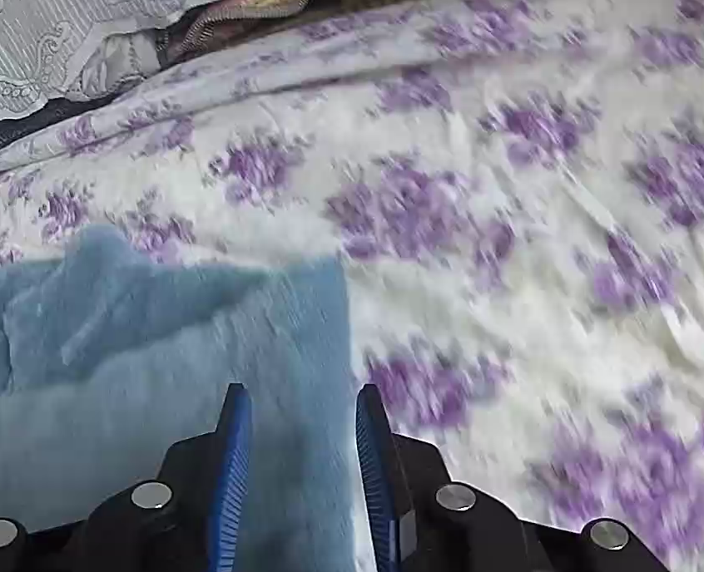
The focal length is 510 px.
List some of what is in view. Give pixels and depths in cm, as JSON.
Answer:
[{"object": "bedspread", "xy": [635, 221], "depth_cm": 20.2}]

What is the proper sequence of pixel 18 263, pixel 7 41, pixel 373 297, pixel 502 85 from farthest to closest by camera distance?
1. pixel 7 41
2. pixel 18 263
3. pixel 502 85
4. pixel 373 297

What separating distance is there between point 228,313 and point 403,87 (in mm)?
161

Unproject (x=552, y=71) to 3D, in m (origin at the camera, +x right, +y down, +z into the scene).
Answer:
(0.114, -0.117, 0.251)

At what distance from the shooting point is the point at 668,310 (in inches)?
6.64

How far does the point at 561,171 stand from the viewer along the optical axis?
230 millimetres

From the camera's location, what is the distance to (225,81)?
1.026 ft

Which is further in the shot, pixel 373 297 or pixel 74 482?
pixel 373 297

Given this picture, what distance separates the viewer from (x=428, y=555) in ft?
0.229

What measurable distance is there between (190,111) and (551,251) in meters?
0.241

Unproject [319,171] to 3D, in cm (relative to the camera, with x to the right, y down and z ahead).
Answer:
(-1.6, -5.9, 26.2)

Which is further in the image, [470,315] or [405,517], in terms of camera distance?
[470,315]

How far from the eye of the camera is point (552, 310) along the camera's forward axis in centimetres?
18.3

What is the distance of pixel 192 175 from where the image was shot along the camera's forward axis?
0.948 feet

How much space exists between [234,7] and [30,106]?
0.268 m

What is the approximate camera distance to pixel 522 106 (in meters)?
0.250

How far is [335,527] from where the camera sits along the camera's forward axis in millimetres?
140

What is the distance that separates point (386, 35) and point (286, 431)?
0.751ft
